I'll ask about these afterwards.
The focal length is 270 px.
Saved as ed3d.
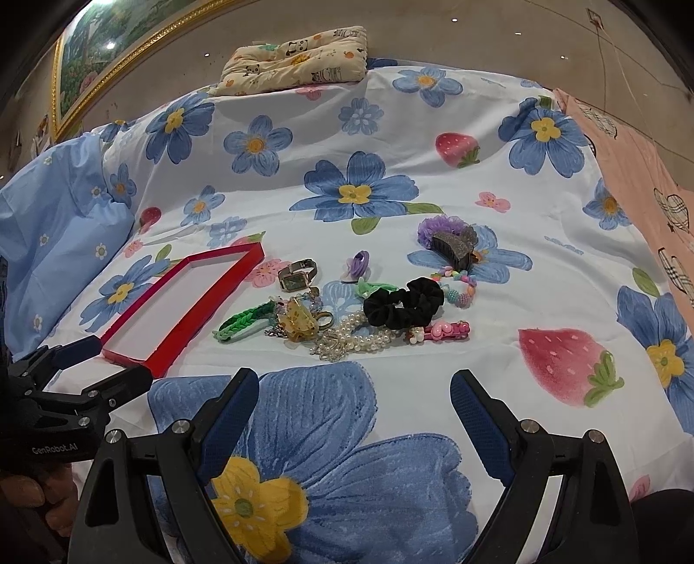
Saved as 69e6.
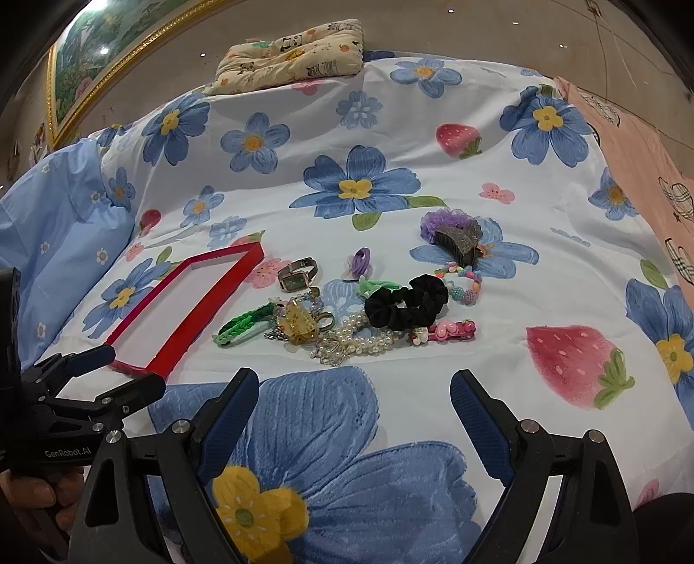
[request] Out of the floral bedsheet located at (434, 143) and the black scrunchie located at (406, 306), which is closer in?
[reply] The black scrunchie.
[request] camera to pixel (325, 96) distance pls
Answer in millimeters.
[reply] 513 millimetres.
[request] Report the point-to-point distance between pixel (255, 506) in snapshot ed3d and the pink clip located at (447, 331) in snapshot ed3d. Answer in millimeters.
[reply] 214 millimetres.
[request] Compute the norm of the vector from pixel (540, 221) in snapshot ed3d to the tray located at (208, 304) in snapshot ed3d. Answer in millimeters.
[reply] 615 millimetres.
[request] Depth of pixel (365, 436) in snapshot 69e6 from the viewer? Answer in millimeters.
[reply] 162 millimetres.
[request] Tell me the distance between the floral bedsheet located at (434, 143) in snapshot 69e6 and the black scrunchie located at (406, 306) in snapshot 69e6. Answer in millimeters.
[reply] 499 millimetres.
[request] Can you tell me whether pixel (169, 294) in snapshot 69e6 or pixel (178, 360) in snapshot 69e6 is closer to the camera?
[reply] Pixel (178, 360) in snapshot 69e6.
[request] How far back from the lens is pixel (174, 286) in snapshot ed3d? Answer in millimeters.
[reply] 428 millimetres.
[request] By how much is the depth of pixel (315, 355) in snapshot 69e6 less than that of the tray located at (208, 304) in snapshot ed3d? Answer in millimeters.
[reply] 75 millimetres.
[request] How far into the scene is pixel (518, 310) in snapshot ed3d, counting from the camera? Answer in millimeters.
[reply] 251 millimetres.
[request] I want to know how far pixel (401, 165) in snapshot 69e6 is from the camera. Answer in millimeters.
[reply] 571 millimetres.
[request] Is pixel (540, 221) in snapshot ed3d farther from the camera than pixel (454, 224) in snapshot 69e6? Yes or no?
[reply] Yes.
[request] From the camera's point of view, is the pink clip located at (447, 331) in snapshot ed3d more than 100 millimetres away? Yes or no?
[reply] Yes.
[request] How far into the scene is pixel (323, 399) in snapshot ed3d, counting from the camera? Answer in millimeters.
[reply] 185 millimetres.
